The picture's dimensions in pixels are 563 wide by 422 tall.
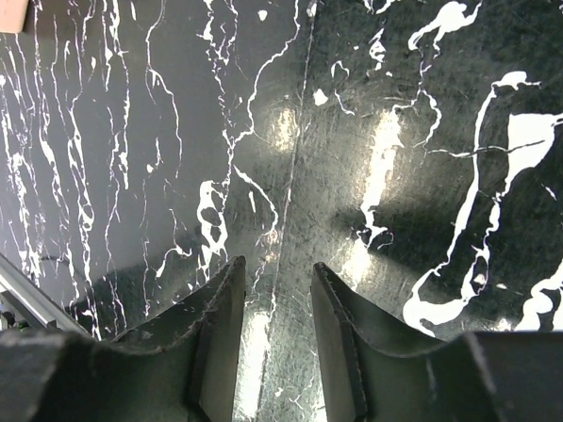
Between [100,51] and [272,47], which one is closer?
[272,47]

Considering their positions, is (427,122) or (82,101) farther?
(82,101)

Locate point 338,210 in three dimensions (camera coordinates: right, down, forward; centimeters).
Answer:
(2.5, 0.0, 16.7)

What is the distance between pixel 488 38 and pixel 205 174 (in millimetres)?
150

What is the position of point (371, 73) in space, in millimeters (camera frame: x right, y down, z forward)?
(35, -54, 146)

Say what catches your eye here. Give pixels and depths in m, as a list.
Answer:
- black marble table (426,104): 0.136 m

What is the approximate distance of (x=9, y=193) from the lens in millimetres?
420

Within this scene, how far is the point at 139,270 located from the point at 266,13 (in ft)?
0.67

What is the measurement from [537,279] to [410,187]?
0.05m

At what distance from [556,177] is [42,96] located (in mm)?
370

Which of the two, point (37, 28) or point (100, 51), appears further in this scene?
point (37, 28)

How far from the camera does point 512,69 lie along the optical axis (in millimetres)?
118

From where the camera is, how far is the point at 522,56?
116mm

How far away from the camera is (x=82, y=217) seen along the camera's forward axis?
1.053 ft

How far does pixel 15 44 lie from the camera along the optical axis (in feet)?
1.09

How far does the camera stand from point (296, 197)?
0.18 metres

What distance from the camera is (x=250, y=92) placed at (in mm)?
183

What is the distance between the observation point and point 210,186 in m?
0.21
